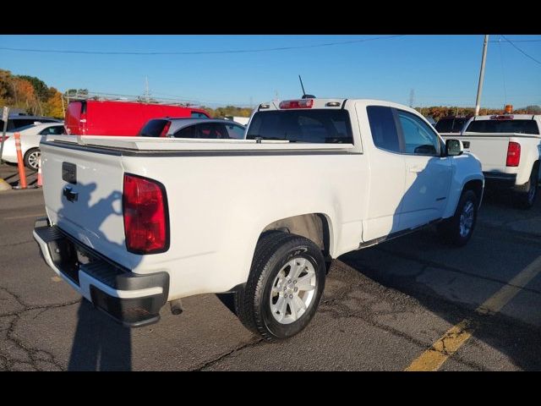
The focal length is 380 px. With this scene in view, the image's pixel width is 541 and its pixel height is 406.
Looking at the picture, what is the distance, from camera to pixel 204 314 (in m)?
3.47

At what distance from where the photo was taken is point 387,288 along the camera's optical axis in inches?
159

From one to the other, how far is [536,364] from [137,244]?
286 cm

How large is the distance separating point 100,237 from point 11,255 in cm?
304

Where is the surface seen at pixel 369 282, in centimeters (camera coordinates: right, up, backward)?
(109, -87, -421)

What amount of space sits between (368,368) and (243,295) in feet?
3.33

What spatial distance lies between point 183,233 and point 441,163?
3.62 meters

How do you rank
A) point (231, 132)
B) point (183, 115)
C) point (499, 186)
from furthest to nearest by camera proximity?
1. point (183, 115)
2. point (231, 132)
3. point (499, 186)

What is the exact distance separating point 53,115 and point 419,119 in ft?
189

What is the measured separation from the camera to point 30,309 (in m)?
3.41

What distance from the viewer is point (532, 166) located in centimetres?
784

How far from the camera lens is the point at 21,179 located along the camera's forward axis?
32.1ft

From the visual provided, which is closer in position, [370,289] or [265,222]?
[265,222]

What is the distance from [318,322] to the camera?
335cm

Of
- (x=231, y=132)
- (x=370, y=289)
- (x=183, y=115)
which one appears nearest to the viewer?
(x=370, y=289)

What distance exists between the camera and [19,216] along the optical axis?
671cm

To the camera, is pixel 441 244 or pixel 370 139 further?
pixel 441 244

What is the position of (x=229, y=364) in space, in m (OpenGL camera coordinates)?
(-0.29, -1.15, -2.73)

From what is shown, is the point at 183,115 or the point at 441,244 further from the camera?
the point at 183,115

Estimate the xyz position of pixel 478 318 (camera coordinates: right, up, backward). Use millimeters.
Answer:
(1852, -1030, -3430)

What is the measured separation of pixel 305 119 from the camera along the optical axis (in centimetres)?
419

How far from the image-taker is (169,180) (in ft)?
7.22

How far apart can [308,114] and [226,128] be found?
5.47m
